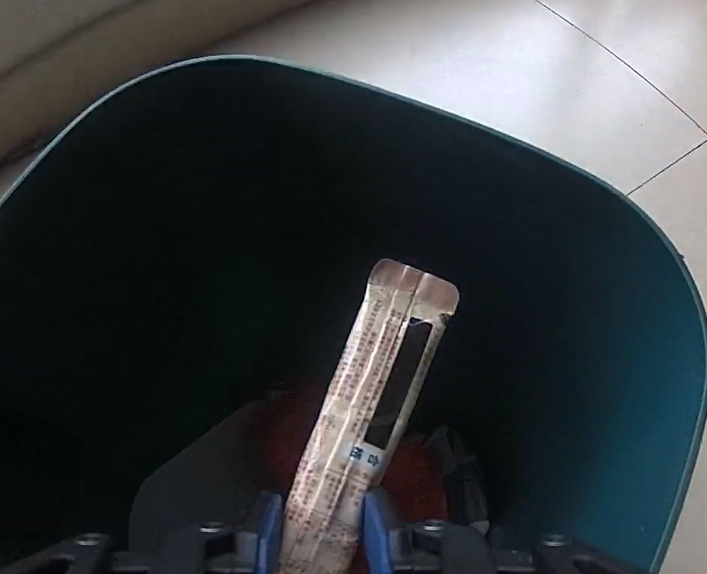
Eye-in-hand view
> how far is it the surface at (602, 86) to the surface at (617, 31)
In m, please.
My estimate is 0.161 m.
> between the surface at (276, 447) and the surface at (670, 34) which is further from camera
Farther: the surface at (670, 34)
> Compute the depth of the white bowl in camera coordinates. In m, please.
I can't see the white bowl here.
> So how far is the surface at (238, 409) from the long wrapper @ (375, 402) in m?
Close to 0.308 m.
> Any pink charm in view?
no
